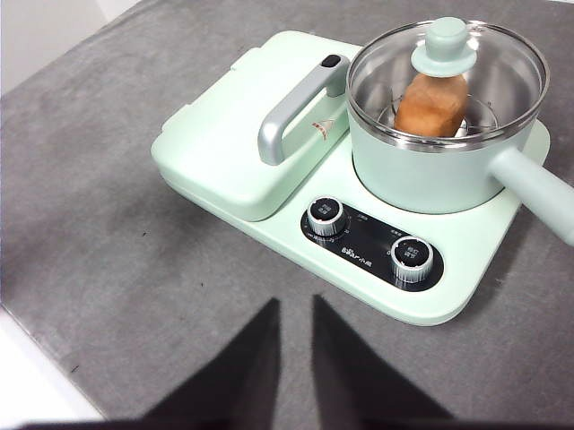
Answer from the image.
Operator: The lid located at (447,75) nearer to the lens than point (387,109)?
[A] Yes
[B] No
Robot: [A]
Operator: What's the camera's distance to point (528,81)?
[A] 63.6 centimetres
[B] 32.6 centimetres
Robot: [B]
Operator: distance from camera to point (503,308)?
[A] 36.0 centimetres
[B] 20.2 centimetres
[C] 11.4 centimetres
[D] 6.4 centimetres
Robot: [A]
